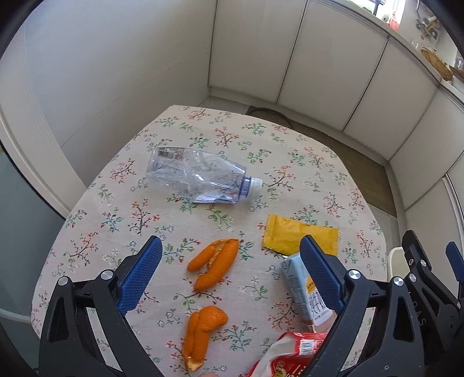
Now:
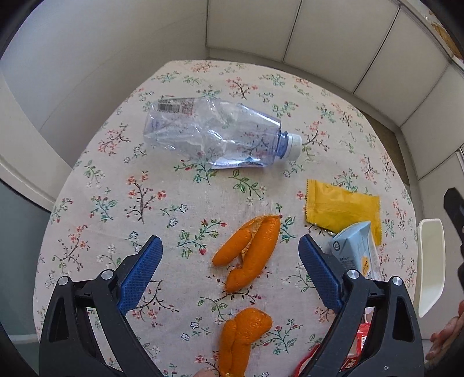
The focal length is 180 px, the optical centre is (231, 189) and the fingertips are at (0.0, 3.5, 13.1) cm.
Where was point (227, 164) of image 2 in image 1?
[205, 200]
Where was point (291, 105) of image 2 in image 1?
[265, 152]
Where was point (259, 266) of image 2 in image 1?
[220, 274]
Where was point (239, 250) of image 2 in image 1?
[206, 261]
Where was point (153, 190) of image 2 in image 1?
[150, 214]
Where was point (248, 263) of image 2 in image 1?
[211, 271]
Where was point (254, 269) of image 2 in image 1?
[216, 275]
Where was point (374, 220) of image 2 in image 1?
[331, 249]
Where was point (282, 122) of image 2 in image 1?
[250, 169]
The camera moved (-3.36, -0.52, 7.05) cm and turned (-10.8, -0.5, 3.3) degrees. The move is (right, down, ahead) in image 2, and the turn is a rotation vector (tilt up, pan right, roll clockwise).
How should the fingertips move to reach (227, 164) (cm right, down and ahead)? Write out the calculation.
Match in image 1: (205, 200)
Lens distortion: small
With the camera's turn undone = (205, 200) rotated by (10.8, 0.5, -3.3) degrees = (206, 167)
Disparity in x = 206 - 227 = -21 px
Pixels from centre = 206 - 231 = -25 px
Depth = (focal length * move right - pixels from centre * move ahead) / disparity = (180 * (-3.36) - (-25) * 7.05) / (-21) = (-604.8 - (-176.25)) / (-21) = -428.55 / (-21) = 20.4 cm
Right of the camera = (x - centre x) * depth / focal length = (227 - 231) * 20.4 / 180 = -0.5 cm
Down from the camera = (y - centre y) * depth / focal length = (164 - 189) * 20.4 / 180 = -2.8 cm
From the fingertips = (right, down, depth) - fingertips = (-0.5, -2.8, 20.4) - (0.0, 3.5, 13.1) = (-0.5, -6.3, 7.3) cm
Between the fingers? no
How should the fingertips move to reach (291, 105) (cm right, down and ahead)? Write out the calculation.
Match in image 1: (265, 152)
Lens distortion: too large to triangulate
Estimated depth ≈ 25.8 cm
Right of the camera ≈ 9.8 cm
Down from the camera ≈ -13.8 cm
From the fingertips = (right, down, depth) - fingertips = (9.8, -13.8, 25.8) - (0.0, 3.5, 13.1) = (9.8, -17.3, 12.7) cm
Between the fingers? no
